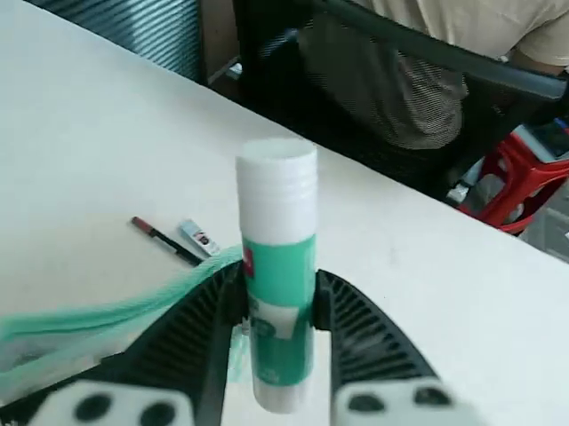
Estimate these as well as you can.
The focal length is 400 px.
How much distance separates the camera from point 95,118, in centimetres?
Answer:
50.8
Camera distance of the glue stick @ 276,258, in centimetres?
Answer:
11.9
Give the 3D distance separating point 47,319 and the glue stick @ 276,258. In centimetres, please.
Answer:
32.6
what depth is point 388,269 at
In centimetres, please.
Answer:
46.5
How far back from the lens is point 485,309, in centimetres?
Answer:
45.9
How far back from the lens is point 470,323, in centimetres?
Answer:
44.5
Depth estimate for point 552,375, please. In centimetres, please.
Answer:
42.7
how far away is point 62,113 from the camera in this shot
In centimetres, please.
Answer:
50.1
